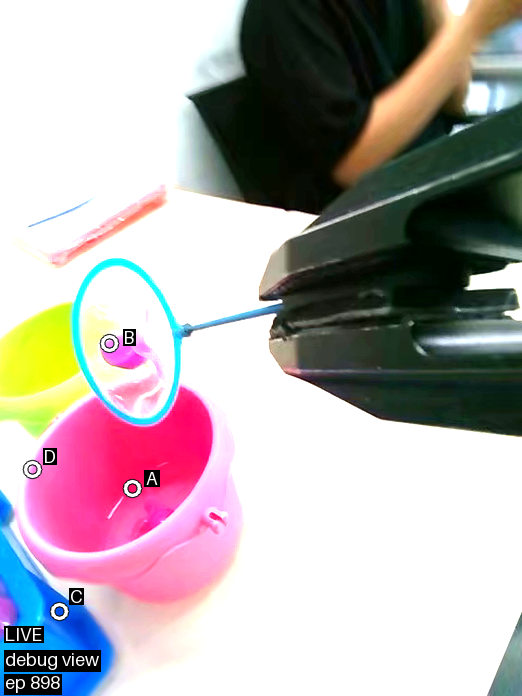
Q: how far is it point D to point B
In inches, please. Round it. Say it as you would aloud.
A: three inches
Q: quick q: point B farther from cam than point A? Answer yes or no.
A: no
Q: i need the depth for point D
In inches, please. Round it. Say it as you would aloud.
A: eight inches
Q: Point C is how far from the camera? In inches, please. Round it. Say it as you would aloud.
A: eight inches
